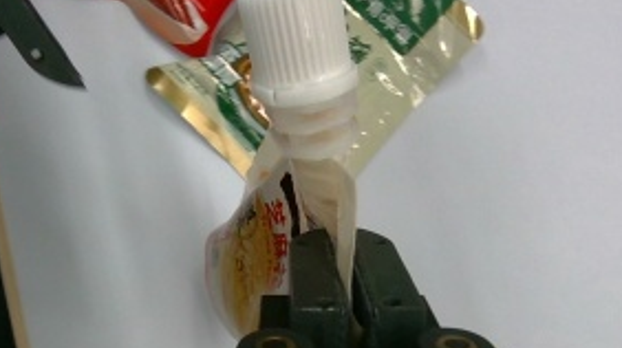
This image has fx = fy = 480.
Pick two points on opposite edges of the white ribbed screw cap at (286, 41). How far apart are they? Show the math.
Physical size ≈ 1.8 cm
Opposite edges: (250, 48), (345, 32)
Size in pixels = √((345 − 250)² + (48 − 32)²) = 96 px
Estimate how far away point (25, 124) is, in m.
0.26
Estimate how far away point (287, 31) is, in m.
0.08
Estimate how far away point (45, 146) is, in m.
0.26
